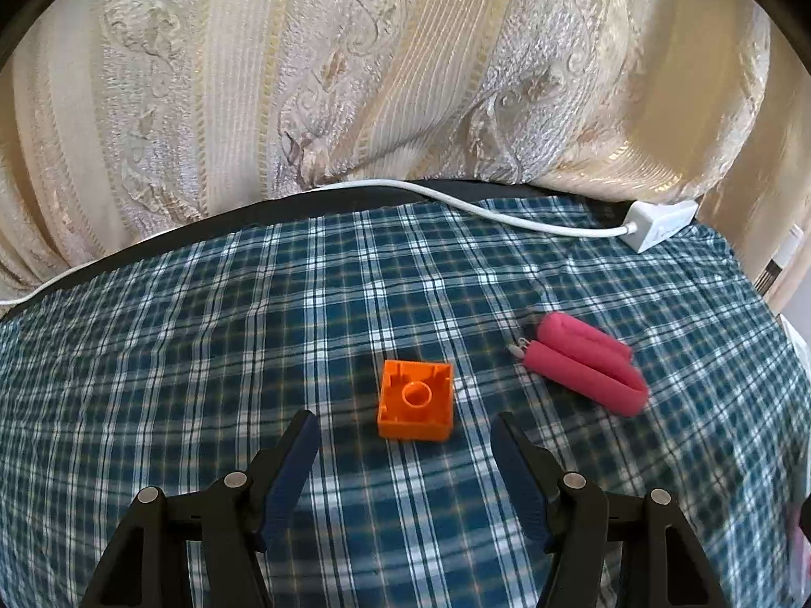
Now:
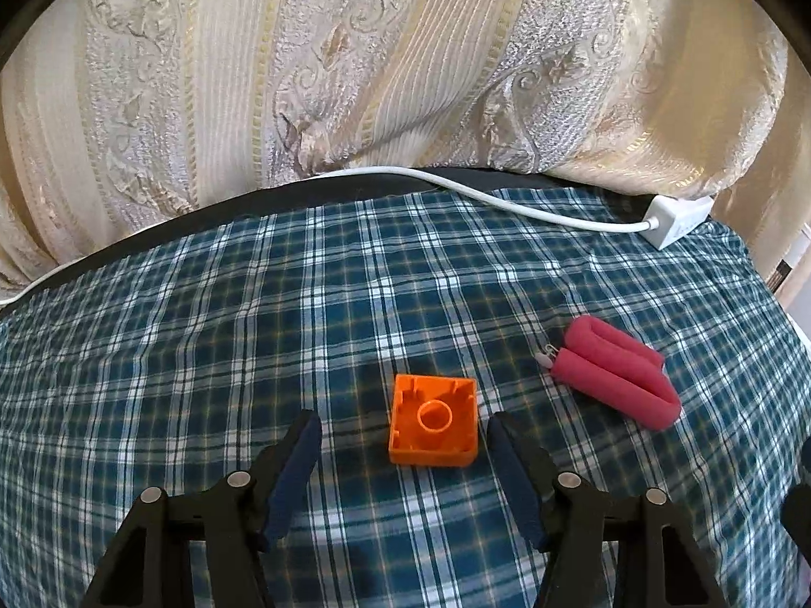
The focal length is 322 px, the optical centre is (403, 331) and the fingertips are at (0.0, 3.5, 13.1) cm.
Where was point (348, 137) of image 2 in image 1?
[346, 153]
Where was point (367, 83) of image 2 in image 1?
[363, 103]
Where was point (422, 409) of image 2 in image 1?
[406, 389]
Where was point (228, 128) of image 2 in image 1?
[236, 143]
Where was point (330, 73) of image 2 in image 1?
[329, 94]
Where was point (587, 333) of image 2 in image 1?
[558, 328]
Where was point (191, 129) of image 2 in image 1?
[201, 144]
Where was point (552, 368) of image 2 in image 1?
[524, 358]
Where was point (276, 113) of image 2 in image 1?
[281, 131]
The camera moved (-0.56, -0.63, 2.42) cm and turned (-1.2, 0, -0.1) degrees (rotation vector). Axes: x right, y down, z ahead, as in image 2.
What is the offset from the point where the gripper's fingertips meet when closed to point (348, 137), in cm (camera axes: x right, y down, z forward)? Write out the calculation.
Same point in image 1: (346, 153)
Lens distortion: too large to triangulate
Depth by eye ≈ 21.5 cm
Right of the camera ≈ -4.3 cm
Down from the camera ≈ -15.1 cm
From the fingertips = (right, down, depth) − fingertips = (-4.3, -15.1, 21.5) − (0.0, 3.5, 13.1) = (-4.3, -18.6, 8.4) cm
Between the fingers? no
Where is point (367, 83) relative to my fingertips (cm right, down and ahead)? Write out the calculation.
Same point in image 1: (363, 103)
Lens distortion: too large to triangulate
Depth by eye ≈ 18.0 cm
Right of the camera ≈ -2.6 cm
Down from the camera ≈ -17.9 cm
From the fingertips = (right, down, depth) − fingertips = (-2.6, -17.9, 18.0) − (0.0, 3.5, 13.1) = (-2.6, -21.4, 4.9) cm
Between the fingers? no
